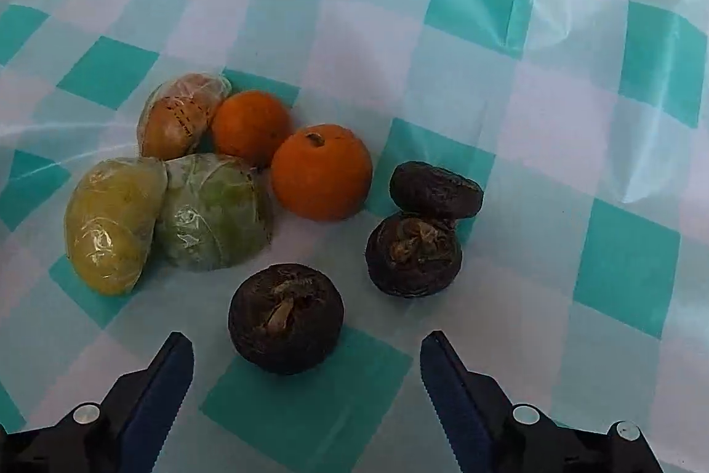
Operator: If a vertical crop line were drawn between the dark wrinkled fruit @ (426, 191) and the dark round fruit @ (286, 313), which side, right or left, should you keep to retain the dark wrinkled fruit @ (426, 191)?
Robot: right
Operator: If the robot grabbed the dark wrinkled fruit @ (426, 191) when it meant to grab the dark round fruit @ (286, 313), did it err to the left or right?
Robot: right
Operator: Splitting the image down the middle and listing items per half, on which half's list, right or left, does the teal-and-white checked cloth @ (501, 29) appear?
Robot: right
